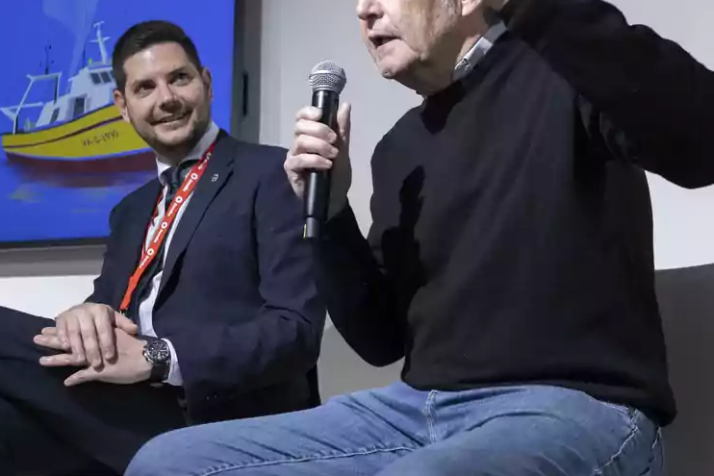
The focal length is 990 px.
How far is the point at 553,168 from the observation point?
117 cm

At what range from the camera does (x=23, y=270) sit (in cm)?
256

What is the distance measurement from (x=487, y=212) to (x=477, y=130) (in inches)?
4.7

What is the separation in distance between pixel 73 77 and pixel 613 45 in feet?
5.92

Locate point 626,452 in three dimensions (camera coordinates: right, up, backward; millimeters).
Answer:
(288, -230, -1100)

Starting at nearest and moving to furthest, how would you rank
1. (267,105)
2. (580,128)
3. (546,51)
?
(546,51) < (580,128) < (267,105)

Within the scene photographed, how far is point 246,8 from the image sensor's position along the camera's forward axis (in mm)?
2414

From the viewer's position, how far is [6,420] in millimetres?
1495

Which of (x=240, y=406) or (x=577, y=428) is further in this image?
(x=240, y=406)

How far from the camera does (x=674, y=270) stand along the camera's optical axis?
151 centimetres

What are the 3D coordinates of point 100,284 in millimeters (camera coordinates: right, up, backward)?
(-477, -86, -1820)

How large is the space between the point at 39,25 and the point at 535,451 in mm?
2003

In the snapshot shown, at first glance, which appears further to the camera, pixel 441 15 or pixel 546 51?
pixel 441 15

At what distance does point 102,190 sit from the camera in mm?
2391

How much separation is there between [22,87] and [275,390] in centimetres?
136

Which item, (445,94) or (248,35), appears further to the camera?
(248,35)

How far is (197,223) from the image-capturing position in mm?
1711

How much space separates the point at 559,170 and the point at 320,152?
29 cm

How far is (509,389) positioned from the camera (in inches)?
44.3

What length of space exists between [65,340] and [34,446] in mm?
186

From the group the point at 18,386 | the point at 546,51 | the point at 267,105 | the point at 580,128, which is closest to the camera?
the point at 546,51

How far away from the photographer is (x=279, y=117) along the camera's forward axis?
234cm

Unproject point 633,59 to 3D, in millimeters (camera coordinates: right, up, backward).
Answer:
(268, 174, -982)
